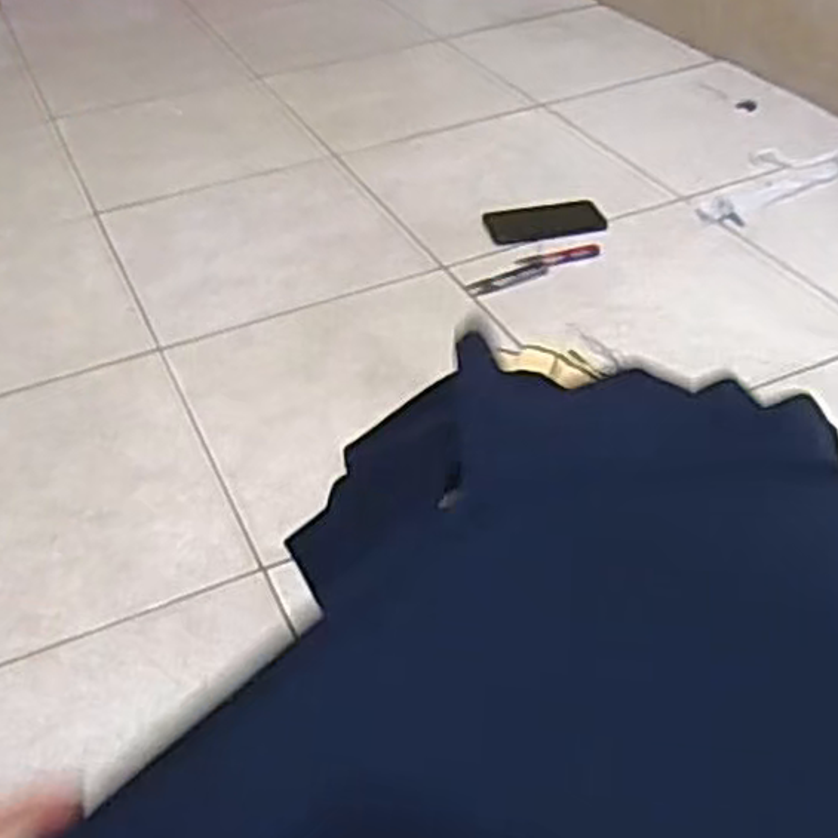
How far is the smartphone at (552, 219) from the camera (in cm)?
141.4
